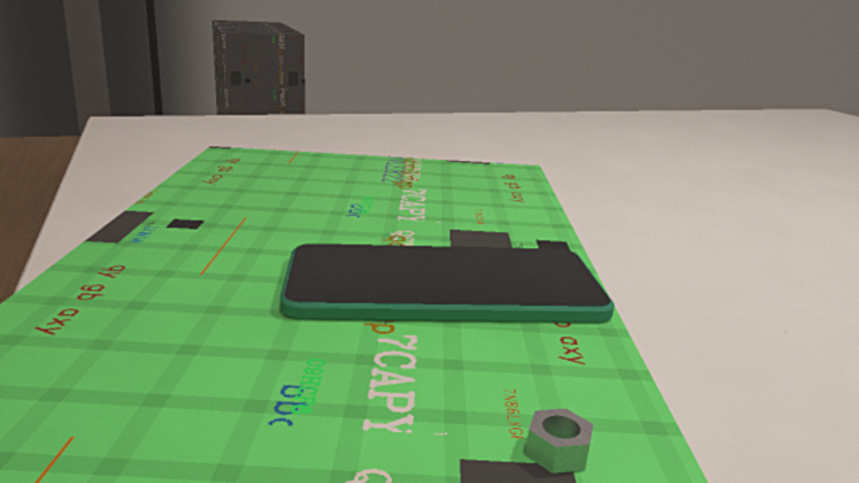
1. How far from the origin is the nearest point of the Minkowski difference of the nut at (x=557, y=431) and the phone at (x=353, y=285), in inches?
3.1
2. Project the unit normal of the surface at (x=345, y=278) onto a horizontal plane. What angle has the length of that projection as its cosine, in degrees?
90
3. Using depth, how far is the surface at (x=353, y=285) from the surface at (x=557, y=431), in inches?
4.9
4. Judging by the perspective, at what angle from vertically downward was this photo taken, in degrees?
69
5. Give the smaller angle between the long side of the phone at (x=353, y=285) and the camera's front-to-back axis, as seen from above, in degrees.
84
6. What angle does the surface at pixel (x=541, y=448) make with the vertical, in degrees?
1
